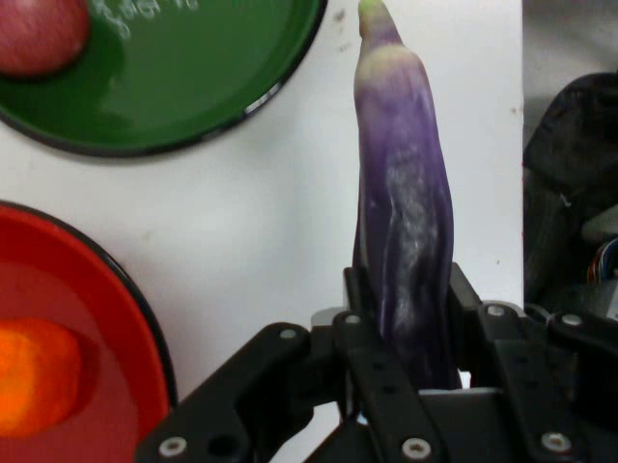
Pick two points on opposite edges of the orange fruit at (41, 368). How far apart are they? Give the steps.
Real span ~ 5.6 cm
Endpoints: (41, 318), (41, 430)
Apparent span = 430 - 318 = 112 px
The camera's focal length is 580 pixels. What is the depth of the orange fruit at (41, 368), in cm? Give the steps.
Depth = focal length * real span / apparent span = 580 * 5.6 / 112 = 29.0 cm
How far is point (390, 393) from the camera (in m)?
0.110
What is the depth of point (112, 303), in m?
0.290
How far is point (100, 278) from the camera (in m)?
0.286
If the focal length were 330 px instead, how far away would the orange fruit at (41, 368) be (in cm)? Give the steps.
Depth = focal length * real span / apparent span = 330 * 5.6 / 112 = 16.5 cm
